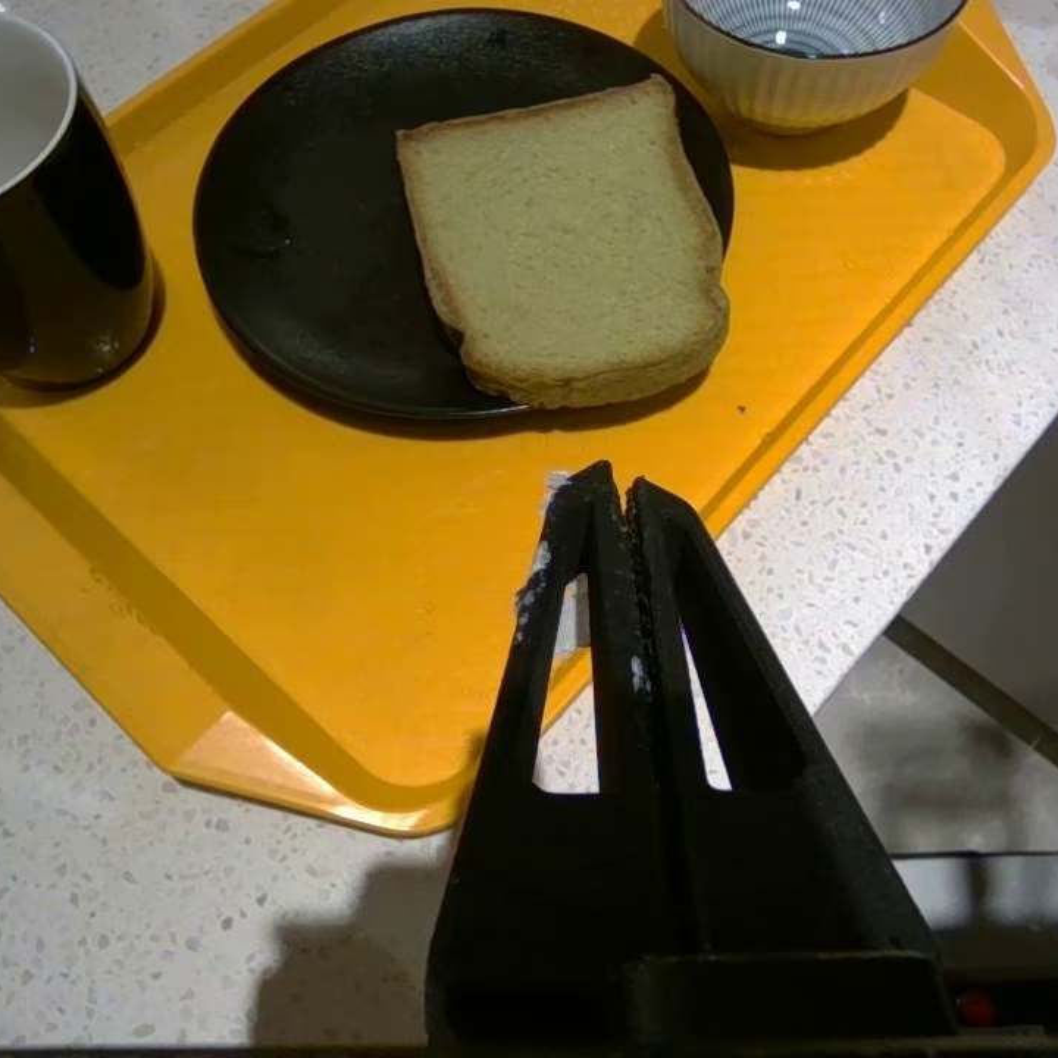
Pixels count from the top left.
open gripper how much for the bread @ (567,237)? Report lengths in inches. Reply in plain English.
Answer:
A grasp on the bread @ (567,237) requires a jaw opening of about 4.1 in.
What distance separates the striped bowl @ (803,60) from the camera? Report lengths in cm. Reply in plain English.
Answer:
Relative to the camera, the striped bowl @ (803,60) sits at a depth of 33.9 cm.
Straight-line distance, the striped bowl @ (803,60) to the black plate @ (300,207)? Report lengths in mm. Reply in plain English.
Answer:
The real-world distance between the striped bowl @ (803,60) and the black plate @ (300,207) is approximately 194 mm.
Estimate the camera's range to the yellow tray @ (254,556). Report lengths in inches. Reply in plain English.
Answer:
The camera is separated from the yellow tray @ (254,556) by 12.7 in.
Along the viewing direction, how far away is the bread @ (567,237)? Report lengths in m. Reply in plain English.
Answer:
The depth of the bread @ (567,237) is 0.348 m.
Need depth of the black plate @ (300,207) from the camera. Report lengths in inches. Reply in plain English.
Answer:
Relative to the camera, the black plate @ (300,207) sits at a depth of 14.8 in.
